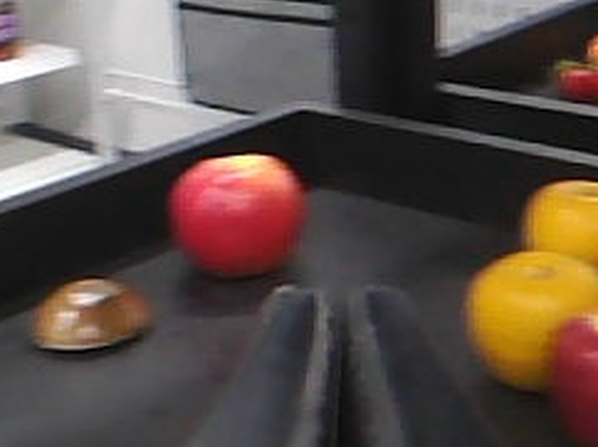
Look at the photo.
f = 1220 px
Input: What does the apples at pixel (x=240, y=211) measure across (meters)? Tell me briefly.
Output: Looks like 0.098 metres.
